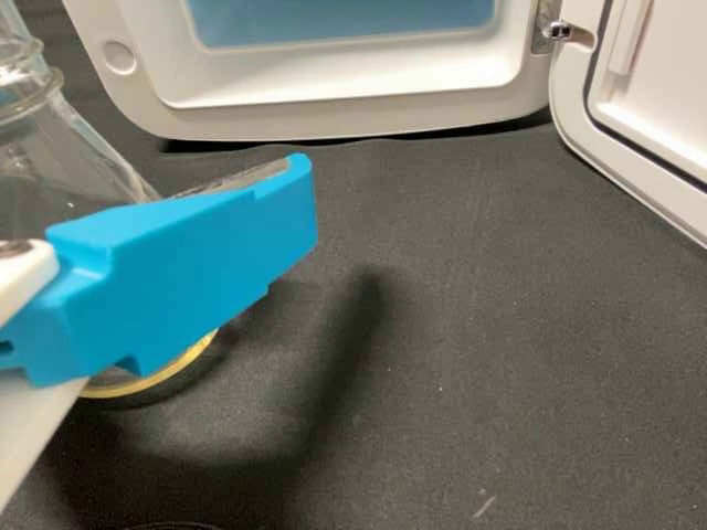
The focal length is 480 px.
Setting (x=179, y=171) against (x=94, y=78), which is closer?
(x=179, y=171)

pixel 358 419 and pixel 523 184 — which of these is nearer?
pixel 358 419

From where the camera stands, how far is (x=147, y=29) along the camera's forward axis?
276 millimetres

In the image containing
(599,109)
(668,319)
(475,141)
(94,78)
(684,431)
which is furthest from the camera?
(94,78)

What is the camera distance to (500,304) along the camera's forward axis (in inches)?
7.85

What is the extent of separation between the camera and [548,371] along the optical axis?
0.576ft

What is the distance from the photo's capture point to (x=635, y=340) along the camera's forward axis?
18.1 centimetres

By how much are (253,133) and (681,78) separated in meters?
0.219

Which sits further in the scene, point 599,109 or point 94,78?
point 94,78

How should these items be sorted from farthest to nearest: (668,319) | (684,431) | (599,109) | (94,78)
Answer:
1. (94,78)
2. (599,109)
3. (668,319)
4. (684,431)

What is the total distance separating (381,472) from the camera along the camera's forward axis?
157 mm

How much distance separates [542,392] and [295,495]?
91 millimetres

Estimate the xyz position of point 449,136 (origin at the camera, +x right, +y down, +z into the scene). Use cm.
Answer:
(6.0, -7.9, 29.2)

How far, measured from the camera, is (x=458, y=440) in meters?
0.161

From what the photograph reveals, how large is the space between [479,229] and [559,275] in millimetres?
43

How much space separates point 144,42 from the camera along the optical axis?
0.897 feet

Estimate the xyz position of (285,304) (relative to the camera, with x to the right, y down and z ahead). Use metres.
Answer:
(-0.028, 0.017, 0.212)

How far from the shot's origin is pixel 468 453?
15.8cm

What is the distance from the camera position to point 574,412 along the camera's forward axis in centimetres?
16.4

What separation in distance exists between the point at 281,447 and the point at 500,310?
0.101m

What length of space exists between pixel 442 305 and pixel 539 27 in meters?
0.155

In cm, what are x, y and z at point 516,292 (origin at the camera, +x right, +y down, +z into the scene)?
(7.0, 1.1, 20.3)

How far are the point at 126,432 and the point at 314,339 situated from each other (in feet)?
0.250
